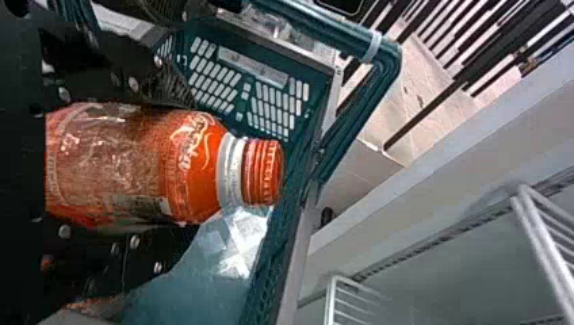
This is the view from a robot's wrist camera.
What's the camera depth reading for the spot at [385, 168]? Give it in inches. Tell me briefly.
Answer: 51.6 inches from the camera.
How far is the spot at [155, 68] from the spot at [538, 96]? Give it in inches. Tell me briefly.
Answer: Best guess: 11.1 inches.
How far from the camera would you say the spot at [501, 283] is? Give it in inches. Tell me briefly.
Answer: Somewhere near 16.2 inches.
